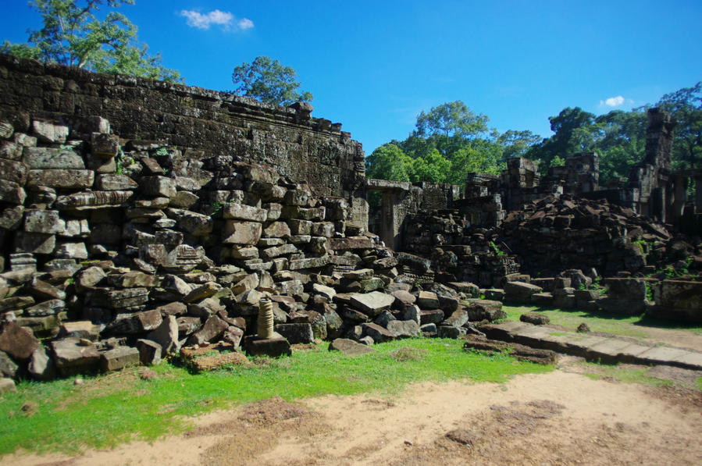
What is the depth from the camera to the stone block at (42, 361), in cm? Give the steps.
Opposite edges: (41, 345), (41, 380)
True size across the line of sight ≈ 34.6 cm
Size in the image = 380 - 345 = 35 px
Focal length ≈ 420 px
Depth = focal length * true size / size in the image = 420 * 34.6 / 35 = 415.2 cm
